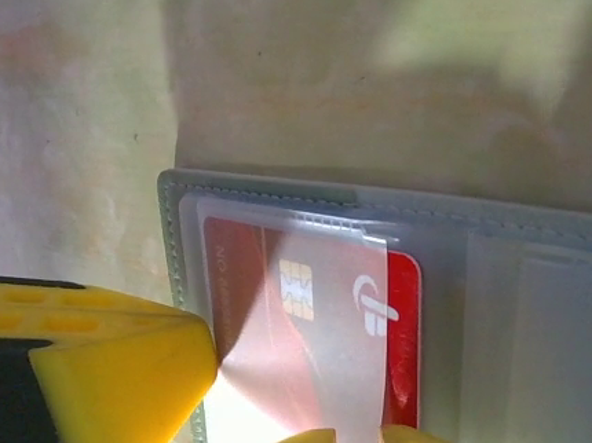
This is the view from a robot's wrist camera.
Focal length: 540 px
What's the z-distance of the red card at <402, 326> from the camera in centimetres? 9.5
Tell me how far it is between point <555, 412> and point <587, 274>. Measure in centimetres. 2.5
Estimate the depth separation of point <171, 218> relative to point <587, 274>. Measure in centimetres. 6.8
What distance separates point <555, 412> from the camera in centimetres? 8.1
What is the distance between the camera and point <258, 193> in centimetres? 11.5
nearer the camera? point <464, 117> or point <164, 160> point <464, 117>
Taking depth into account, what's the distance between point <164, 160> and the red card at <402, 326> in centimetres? 7.4
